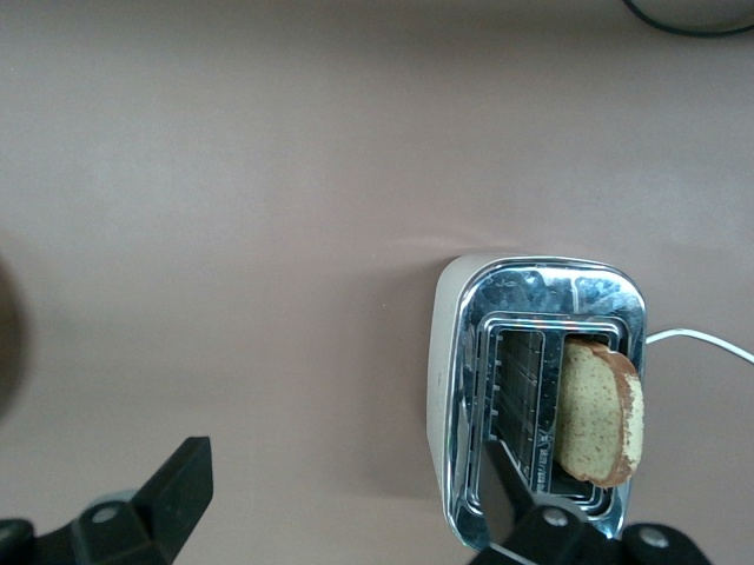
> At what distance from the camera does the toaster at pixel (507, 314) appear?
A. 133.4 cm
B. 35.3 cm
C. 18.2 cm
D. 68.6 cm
B
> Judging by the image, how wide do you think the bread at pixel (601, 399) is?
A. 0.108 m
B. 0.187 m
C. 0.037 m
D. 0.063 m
D
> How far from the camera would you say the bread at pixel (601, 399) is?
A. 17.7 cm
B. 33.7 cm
B
